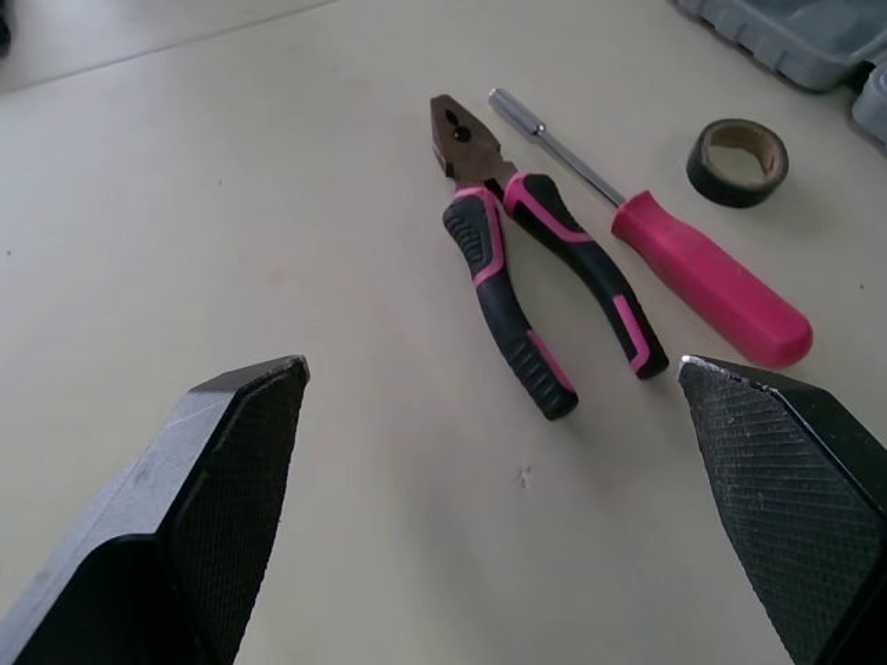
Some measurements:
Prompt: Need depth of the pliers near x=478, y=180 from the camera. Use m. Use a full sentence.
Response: Relative to the camera, the pliers near x=478, y=180 sits at a depth of 0.234 m.

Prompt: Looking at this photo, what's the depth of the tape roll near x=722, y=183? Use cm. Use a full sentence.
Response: From the lens, the tape roll near x=722, y=183 is about 23.5 cm away.

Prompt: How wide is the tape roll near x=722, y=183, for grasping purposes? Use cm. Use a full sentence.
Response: Measured across, the tape roll near x=722, y=183 comes to 3.9 cm.

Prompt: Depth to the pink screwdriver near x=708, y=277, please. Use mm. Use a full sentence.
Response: The distance between the lens and the pink screwdriver near x=708, y=277 is 206 mm.

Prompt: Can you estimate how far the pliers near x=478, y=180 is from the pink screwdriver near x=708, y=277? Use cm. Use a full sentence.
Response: The distance separating the pink screwdriver near x=708, y=277 and the pliers near x=478, y=180 is roughly 10.0 cm.

